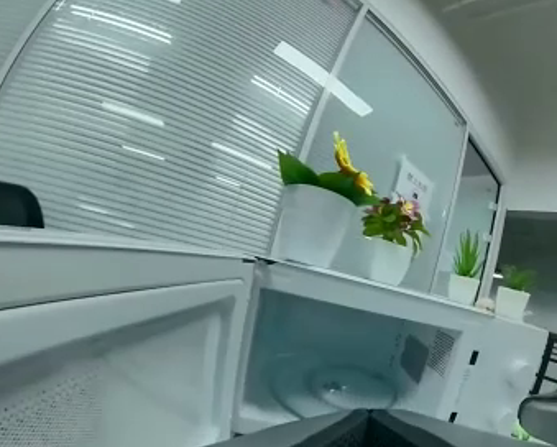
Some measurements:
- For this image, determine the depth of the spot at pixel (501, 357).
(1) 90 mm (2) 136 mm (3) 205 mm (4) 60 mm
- 3
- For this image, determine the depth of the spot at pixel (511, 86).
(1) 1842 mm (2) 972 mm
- 1
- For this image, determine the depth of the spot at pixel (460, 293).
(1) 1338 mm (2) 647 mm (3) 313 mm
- 3
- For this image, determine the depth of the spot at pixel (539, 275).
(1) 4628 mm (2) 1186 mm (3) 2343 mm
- 3
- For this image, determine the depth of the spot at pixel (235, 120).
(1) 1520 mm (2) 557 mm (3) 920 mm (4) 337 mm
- 3
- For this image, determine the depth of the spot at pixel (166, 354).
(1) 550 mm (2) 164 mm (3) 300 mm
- 2
